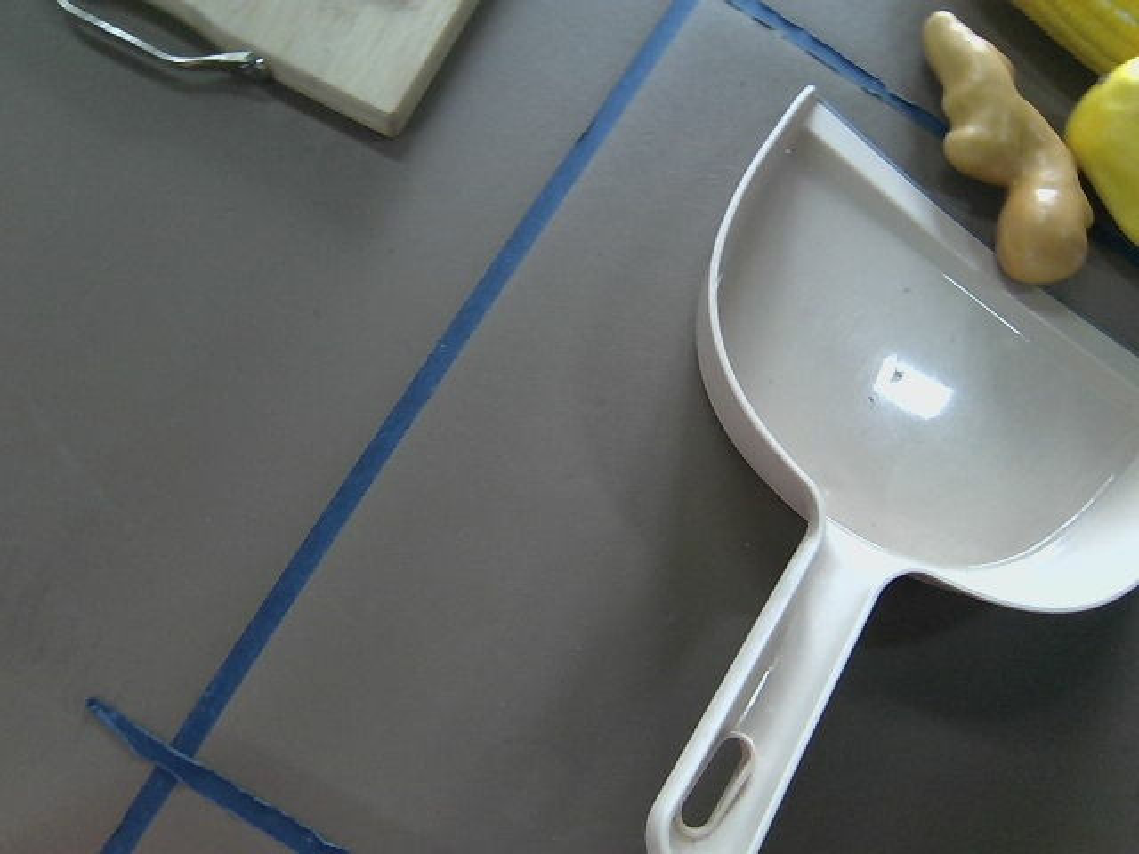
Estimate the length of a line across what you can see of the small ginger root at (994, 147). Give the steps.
Actual size ≈ 4.2 cm
Opposite edges: (957, 166), (1047, 121)
Size in pixels = √((1047 − 957)² + (166 − 121)²) = 101 px
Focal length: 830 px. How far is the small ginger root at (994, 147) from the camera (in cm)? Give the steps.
Depth = focal length × actual size ÷ size in pixels = 830 × 4.2 ÷ 101 = 34.5 cm
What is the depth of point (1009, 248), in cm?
36.1
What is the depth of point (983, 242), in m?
0.377
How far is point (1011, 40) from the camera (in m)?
0.398
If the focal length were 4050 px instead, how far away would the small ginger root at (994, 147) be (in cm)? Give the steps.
Depth = focal length × actual size ÷ size in pixels = 4050 × 4.2 ÷ 101 = 168.4 cm
